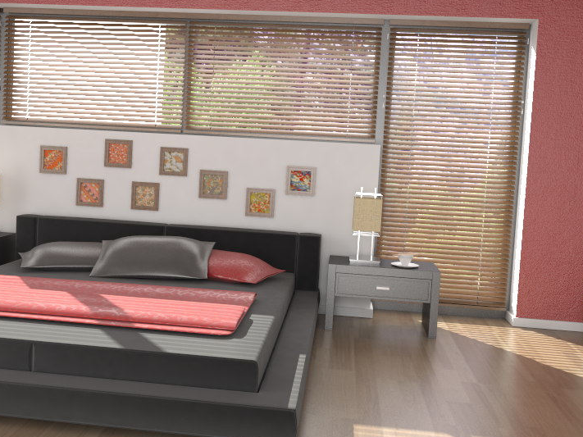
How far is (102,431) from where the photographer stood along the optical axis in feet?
9.30

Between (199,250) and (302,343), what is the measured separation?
1.16m

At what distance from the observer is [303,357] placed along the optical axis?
3.38 meters

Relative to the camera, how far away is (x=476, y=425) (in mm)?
3200

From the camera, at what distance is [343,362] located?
399 cm

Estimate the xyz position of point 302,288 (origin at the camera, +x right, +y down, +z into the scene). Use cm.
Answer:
(8, 47, 495)

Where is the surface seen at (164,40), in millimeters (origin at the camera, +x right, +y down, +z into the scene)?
(-946, -1324, 5331)

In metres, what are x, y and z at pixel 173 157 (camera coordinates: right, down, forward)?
(-0.84, -0.44, 5.12)

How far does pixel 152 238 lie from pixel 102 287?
69 centimetres

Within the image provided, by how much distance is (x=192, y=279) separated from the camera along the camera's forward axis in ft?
14.6

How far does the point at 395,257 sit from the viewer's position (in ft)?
17.6

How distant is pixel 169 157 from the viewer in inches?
202

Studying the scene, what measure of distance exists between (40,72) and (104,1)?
777 mm

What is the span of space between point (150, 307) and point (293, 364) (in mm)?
727

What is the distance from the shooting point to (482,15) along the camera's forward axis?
16.3 ft

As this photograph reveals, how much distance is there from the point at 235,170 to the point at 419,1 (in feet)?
5.63

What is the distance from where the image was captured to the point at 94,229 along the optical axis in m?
5.01

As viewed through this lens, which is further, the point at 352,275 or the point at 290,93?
the point at 290,93

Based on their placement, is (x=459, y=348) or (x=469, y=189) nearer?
(x=459, y=348)

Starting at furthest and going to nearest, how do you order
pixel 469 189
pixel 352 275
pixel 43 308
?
pixel 469 189 > pixel 352 275 > pixel 43 308

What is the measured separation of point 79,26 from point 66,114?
68cm

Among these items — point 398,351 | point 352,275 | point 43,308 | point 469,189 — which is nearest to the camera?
point 43,308

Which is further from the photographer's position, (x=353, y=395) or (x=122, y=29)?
(x=122, y=29)
